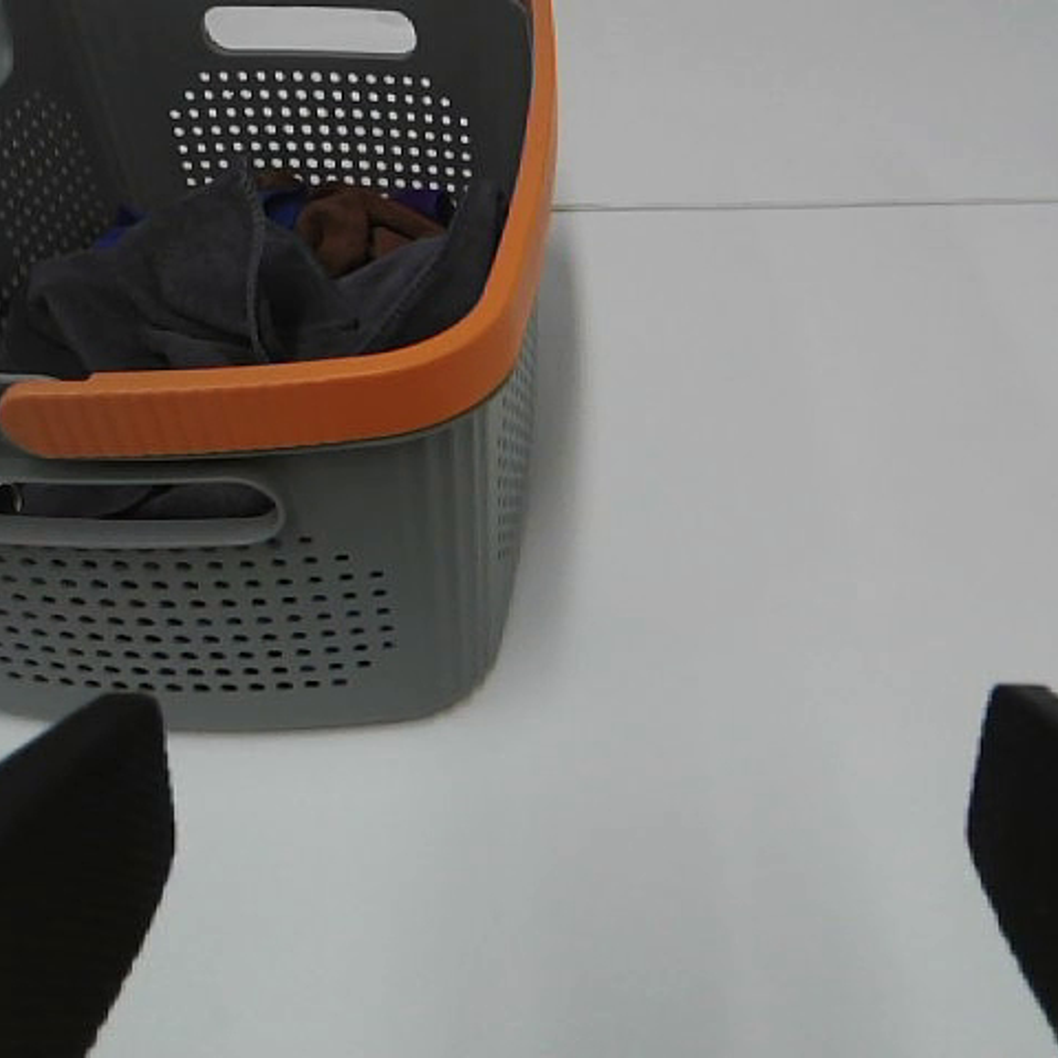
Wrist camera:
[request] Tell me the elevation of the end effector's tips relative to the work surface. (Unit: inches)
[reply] 10.9
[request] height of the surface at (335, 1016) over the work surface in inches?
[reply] 0.0
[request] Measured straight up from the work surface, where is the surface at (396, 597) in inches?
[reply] 3.4
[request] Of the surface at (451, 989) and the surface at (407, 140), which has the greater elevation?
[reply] surface at (407, 140)
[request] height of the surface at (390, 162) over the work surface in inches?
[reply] 2.8
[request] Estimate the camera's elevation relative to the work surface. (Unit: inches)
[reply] 15.1
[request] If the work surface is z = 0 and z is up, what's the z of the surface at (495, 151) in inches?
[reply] 3.4
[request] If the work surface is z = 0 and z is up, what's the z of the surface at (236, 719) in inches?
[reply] 0.6
